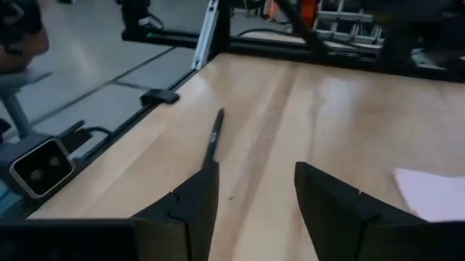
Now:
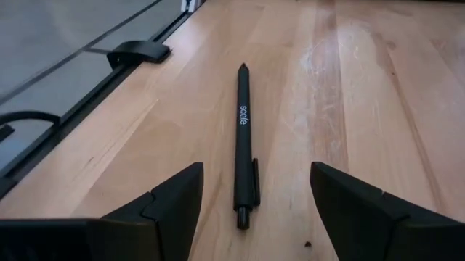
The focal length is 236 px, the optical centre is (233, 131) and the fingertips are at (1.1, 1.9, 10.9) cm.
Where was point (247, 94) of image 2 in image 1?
[219, 126]
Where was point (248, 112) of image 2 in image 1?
[217, 136]
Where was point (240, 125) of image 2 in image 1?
[210, 142]
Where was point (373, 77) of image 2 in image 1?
[300, 121]
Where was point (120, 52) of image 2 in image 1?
[147, 96]
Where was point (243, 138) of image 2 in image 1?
[209, 149]
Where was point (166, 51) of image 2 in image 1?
[176, 97]
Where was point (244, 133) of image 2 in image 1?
[211, 147]
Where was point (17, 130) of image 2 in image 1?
[93, 136]
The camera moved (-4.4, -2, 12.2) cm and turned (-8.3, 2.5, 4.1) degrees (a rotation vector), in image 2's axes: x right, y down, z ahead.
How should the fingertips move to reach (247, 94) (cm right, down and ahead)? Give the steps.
Match in image 1: (219, 126)
Lens distortion: small
Corrected for the turn = (219, 126) rotated by (8.3, -2.5, -4.1) degrees = (207, 93)
Disparity in x = 207 - 247 = -40 px
Pixels from centre = 207 - 233 = -26 px
Depth = (focal length * move right - pixels from centre * move ahead) / disparity = (236 * (-4.4) - (-26) * 12.2) / (-40) = (-1038.4 - (-317.2)) / (-40) = -721.2 / (-40) = 18.0 cm
Right of the camera = (x - centre x) * depth / focal length = (247 - 233) * 18.0 / 236 = 1.1 cm
Down from the camera = (y - centre y) * depth / focal length = (94 - 131) * 18.0 / 236 = -2.8 cm
From the fingertips = (right, down, depth) - fingertips = (1.1, -2.8, 18.0) - (1.1, 1.9, 10.9) = (0.0, -4.7, 7.1) cm
Between the fingers? no
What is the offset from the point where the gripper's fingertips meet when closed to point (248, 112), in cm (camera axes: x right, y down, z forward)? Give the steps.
Match in image 1: (217, 136)
Lens distortion: small
Corrected for the turn = (217, 136) rotated by (8.3, -2.5, -4.1) degrees = (206, 103)
Disparity in x = 206 - 248 = -42 px
Pixels from centre = 206 - 233 = -27 px
Depth = (focal length * move right - pixels from centre * move ahead) / disparity = (236 * (-4.4) - (-27) * 12.2) / (-42) = (-1038.4 - (-329.4)) / (-42) = -709 / (-42) = 16.9 cm
Right of the camera = (x - centre x) * depth / focal length = (248 - 233) * 16.9 / 236 = 1.1 cm
Down from the camera = (y - centre y) * depth / focal length = (112 - 131) * 16.9 / 236 = -1.4 cm
From the fingertips = (right, down, depth) - fingertips = (1.1, -1.4, 16.9) - (1.1, 1.9, 10.9) = (0.0, -3.3, 6.0) cm
Between the fingers? no
